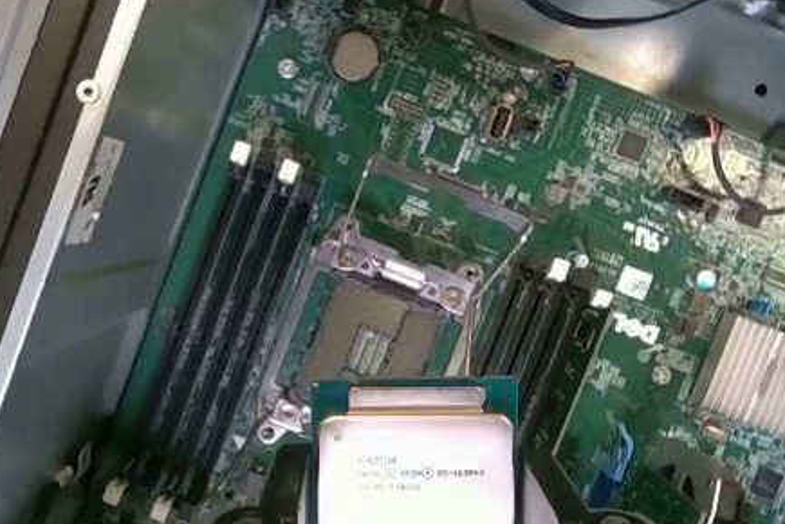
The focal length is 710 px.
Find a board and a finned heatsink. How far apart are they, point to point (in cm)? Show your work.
Board: at (589, 158), depth ≈ 30.1 cm
Finned heatsink: at (762, 374), depth ≈ 29.4 cm
Difference in the image plane ≈ 11.5 cm
Depth difference = 30.1 − 29.4 = 0.7 cm
Total distance = √(difference in the image plane² + depth difference²) = √(11.5² + 0.7²) = 11.5 cm
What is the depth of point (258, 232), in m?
0.299
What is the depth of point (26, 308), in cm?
15.0
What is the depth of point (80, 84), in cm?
14.8
